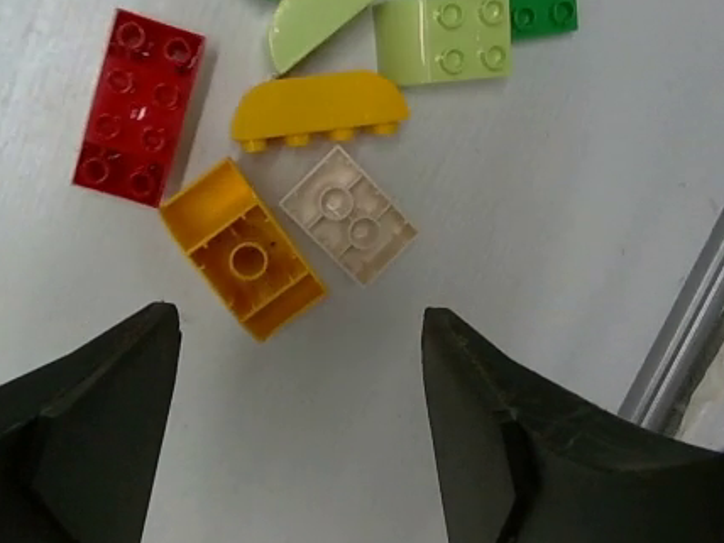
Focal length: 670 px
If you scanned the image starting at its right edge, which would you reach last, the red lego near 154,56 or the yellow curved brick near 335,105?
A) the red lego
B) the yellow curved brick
A) the red lego
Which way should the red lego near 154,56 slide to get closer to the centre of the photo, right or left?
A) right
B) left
A) right
